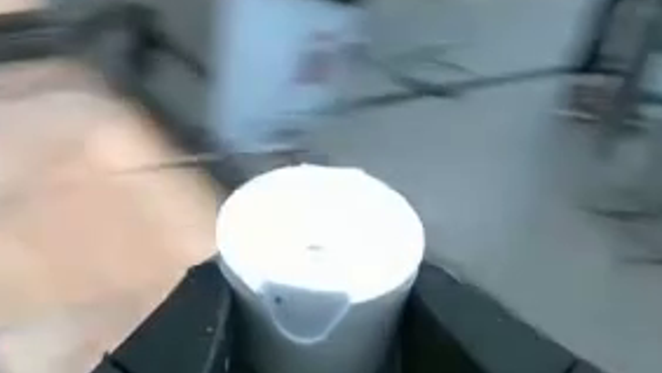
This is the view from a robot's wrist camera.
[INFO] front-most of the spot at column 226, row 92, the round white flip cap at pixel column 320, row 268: The round white flip cap at pixel column 320, row 268.
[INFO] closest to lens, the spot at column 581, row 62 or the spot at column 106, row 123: The spot at column 106, row 123.
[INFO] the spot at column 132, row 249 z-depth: 51 cm.
